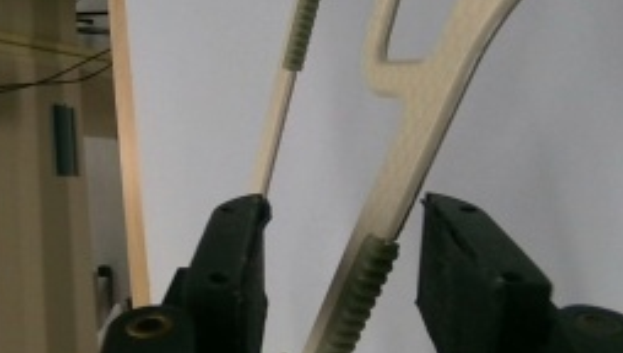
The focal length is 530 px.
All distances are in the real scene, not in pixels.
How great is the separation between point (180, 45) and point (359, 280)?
37.7 cm

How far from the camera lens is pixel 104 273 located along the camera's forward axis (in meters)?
2.146

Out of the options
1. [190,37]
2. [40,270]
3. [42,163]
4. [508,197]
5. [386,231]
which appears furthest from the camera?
[42,163]

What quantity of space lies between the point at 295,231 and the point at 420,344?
10.3cm

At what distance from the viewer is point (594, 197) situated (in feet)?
0.612

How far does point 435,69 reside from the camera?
87 mm

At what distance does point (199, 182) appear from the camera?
15.81 inches

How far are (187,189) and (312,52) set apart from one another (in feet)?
0.545

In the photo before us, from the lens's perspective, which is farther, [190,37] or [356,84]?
[190,37]

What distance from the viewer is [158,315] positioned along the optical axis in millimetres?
70

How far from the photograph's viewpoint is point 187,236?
412mm

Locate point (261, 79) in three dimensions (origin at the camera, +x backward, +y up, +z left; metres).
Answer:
(-0.345, 0.062, 0.033)

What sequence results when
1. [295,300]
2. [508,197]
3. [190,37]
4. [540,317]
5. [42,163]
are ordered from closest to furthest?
[540,317]
[508,197]
[295,300]
[190,37]
[42,163]

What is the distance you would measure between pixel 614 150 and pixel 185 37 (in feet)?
1.098

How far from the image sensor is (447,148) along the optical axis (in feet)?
0.769

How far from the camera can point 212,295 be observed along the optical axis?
0.074 metres

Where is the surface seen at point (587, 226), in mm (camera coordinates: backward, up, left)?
(-188, -18, -96)

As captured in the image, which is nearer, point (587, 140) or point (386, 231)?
point (386, 231)

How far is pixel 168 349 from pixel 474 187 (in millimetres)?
182

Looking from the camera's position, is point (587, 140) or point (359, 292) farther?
point (587, 140)

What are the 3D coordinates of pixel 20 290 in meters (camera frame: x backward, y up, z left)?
(-1.300, -0.289, 0.737)

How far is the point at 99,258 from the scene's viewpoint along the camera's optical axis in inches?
87.52

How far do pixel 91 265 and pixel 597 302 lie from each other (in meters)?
1.451
